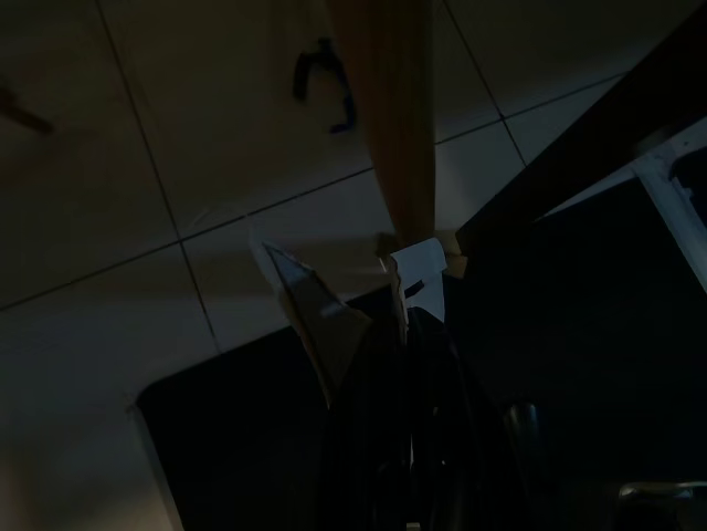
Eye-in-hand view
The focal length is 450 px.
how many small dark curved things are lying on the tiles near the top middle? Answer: there's one dark curved thing on the tiles there.
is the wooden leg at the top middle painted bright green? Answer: no, it's brown.
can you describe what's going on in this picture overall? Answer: it's a very dim view looking down at a pale tiled floor with dark grout lines. a brown wooden leg comes down from the top, and a big black surface fills much of the lower part. some torn-looking pale pieces stick up near the middle, by the dark gripper.
Please give distance of the tiled floor at pixel [144, 167] from the surface at [198, 129]. (in mm) Answer: 116mm.
